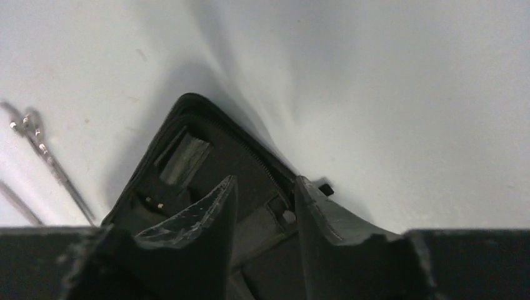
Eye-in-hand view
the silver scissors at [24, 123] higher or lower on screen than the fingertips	higher
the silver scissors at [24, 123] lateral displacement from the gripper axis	27 cm left
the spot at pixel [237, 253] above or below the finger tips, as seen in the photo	below
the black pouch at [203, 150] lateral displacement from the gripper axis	4 cm left
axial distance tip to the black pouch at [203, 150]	4 cm
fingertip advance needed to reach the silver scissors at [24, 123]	13 cm
